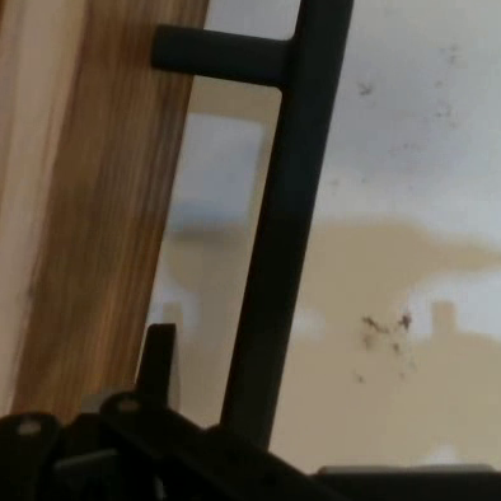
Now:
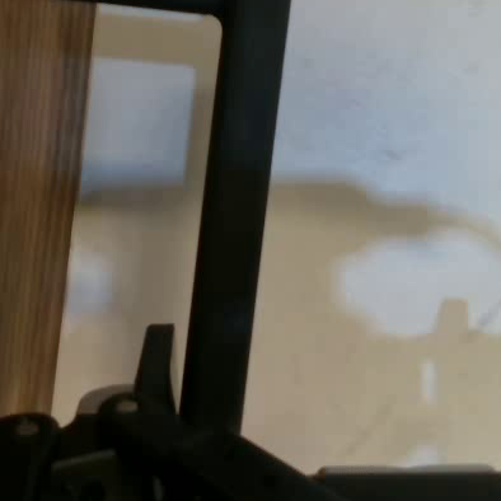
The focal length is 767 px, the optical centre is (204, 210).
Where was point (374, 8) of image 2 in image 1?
out of view
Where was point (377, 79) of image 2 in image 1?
out of view
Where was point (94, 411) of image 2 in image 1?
on the gripper
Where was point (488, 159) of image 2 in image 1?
out of view
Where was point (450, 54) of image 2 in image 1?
out of view
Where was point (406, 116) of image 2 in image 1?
out of view
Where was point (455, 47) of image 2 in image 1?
out of view
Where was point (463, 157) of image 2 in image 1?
out of view
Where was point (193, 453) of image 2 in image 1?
on the gripper
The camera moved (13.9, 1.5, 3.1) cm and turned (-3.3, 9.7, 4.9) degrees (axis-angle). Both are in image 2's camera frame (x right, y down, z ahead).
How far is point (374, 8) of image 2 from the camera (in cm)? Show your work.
In image 1: out of view, so can't triangulate
Estimated depth ≈ 24.2 cm
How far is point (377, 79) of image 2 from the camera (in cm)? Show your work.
In image 1: out of view, so can't triangulate
Estimated depth ≈ 24.2 cm
